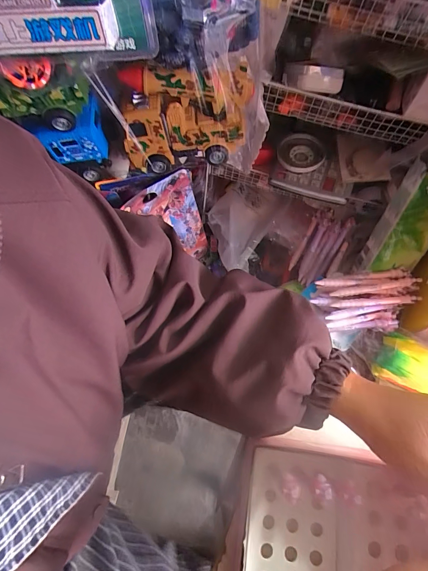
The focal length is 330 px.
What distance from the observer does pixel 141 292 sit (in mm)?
285

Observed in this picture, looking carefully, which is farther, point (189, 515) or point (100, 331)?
point (189, 515)

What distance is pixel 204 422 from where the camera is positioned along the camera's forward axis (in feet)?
2.724

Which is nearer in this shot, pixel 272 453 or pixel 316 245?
pixel 272 453

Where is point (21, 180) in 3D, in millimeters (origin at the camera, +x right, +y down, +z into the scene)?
(-118, -65, 201)

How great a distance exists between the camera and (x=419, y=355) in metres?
0.466

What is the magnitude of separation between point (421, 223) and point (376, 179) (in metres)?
0.101

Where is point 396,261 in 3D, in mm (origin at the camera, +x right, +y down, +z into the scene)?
(295, -39, 523)

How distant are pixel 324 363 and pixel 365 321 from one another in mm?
290

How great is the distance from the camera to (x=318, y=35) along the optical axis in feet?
1.315

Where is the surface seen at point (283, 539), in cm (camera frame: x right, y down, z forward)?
(7.4, 26.8, 35.1)

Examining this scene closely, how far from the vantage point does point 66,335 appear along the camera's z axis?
24.2cm

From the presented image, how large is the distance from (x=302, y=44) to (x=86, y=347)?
1.515ft

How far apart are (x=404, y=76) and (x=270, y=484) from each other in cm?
52.1

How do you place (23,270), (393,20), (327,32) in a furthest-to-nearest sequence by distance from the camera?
1. (327,32)
2. (393,20)
3. (23,270)

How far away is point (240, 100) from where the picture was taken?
35.5 cm

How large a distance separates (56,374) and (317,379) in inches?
8.17

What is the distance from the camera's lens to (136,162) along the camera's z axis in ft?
1.358

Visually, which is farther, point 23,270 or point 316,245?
point 316,245

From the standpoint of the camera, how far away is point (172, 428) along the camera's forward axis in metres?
0.828

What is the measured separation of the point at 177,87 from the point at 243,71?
7.3 cm

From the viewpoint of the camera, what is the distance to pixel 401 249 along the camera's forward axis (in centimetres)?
51.2

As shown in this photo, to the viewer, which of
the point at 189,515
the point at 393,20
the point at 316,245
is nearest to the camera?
the point at 393,20
